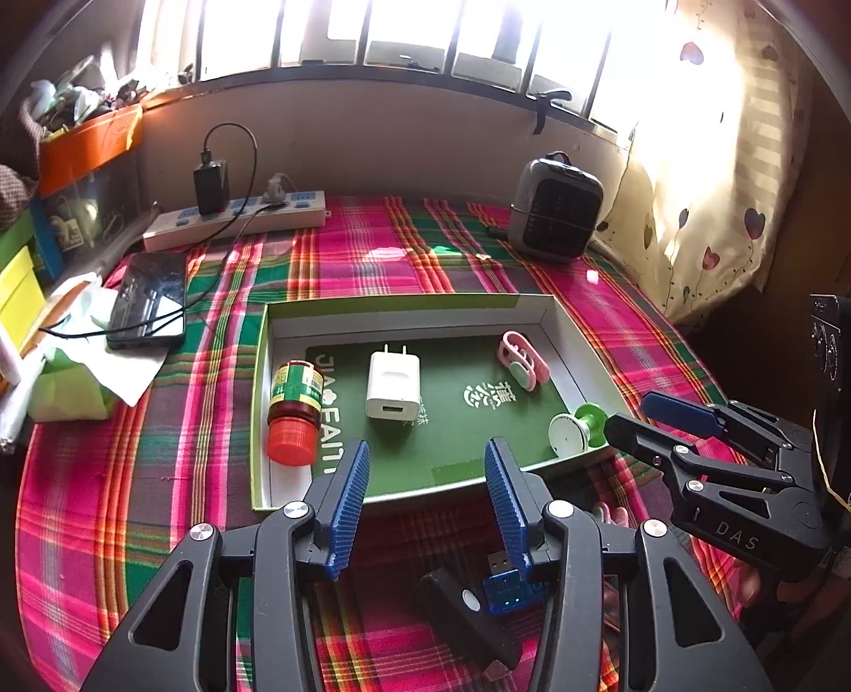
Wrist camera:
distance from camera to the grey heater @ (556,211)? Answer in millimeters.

Approximately 352 mm.

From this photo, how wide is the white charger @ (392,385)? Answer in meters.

Close to 0.032 m.

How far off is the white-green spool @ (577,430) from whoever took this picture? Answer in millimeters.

Close to 183 mm.

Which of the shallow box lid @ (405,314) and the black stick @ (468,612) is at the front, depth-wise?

The black stick sits closer.

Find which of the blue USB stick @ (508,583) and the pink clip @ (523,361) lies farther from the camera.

The pink clip is farther.

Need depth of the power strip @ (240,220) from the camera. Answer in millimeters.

Roughly 324 mm from the viewpoint.

